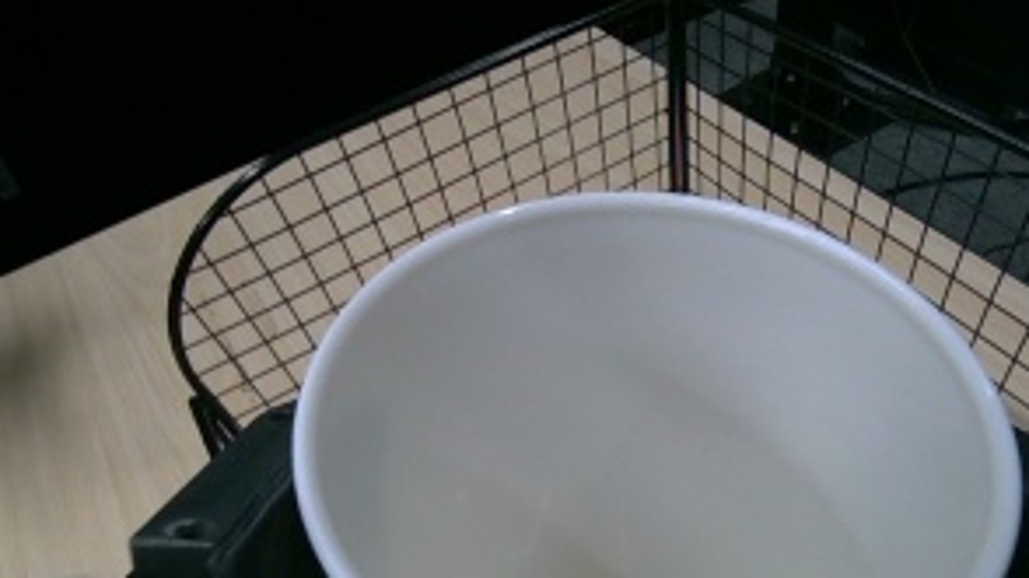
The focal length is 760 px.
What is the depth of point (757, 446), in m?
0.102
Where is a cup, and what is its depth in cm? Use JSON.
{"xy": [649, 488], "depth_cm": 12.1}
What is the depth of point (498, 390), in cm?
9.7
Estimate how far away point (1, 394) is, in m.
0.412
